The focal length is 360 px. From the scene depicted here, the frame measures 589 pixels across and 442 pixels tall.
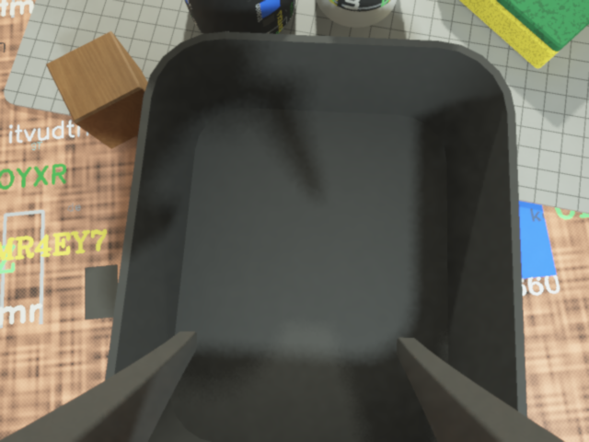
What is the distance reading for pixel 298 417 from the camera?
0.679ft

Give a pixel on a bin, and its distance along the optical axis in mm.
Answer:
(321, 234), 224 mm

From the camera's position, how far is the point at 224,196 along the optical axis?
0.229 m

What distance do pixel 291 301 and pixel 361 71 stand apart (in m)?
0.134

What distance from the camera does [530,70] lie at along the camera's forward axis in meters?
0.241

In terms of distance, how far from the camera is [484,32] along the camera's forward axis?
24.7 centimetres

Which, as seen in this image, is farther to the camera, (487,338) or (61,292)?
(61,292)

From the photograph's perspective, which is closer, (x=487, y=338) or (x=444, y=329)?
(x=487, y=338)

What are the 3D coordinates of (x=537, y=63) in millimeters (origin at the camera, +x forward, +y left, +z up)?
(236, -157, 102)

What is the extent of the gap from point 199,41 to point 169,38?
0.100 metres

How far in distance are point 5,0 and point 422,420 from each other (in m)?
0.393

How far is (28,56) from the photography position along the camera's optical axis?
0.824 ft

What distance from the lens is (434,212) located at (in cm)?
22.4

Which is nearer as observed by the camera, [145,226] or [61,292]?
[145,226]

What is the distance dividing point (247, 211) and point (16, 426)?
0.607 ft

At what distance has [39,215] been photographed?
23.5cm

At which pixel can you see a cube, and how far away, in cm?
[101, 89], 20.1 cm

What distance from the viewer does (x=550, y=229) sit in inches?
8.91

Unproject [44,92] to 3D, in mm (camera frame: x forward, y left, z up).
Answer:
(246, 169, 87)
